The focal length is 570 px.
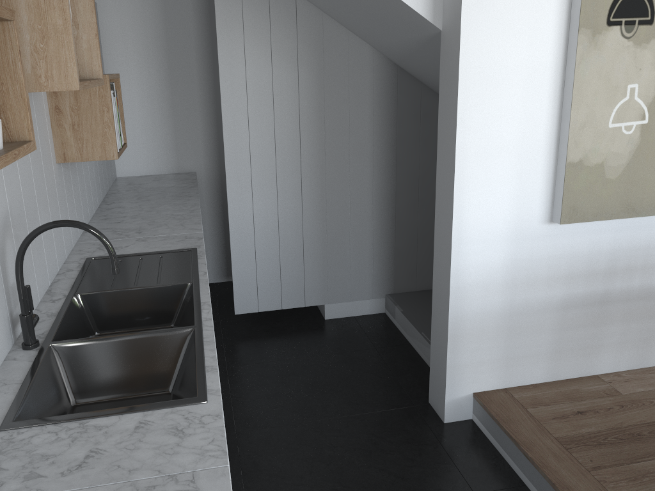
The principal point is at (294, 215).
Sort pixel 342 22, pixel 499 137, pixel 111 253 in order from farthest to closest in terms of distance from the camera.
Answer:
pixel 342 22 > pixel 499 137 > pixel 111 253

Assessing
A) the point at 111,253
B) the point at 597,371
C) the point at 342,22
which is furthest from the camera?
the point at 342,22

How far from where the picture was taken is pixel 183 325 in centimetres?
190

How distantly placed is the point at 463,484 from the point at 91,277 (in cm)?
167

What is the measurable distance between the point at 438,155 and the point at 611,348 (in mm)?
1285

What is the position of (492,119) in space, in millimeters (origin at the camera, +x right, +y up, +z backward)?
(800, 390, -2295)

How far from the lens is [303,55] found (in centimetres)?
327

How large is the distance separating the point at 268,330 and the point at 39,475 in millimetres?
2545

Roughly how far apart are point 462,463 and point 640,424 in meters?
0.76

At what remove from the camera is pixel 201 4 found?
12.8 ft

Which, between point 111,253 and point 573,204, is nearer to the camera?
point 111,253

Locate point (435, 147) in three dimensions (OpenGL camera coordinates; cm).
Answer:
(89, 43, -357)

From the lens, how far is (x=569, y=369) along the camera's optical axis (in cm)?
269

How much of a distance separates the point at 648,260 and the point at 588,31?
1127 millimetres

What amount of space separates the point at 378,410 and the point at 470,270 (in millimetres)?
843

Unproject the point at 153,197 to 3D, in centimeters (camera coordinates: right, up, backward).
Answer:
(-86, 11, -342)

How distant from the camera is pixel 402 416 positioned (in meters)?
2.69

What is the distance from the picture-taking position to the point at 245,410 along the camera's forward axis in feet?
9.11

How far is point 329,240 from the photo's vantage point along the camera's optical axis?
3595 mm

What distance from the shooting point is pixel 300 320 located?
3730 millimetres

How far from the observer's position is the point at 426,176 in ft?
11.8

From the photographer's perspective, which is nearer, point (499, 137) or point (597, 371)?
point (499, 137)

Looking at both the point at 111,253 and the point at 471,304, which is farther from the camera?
the point at 471,304
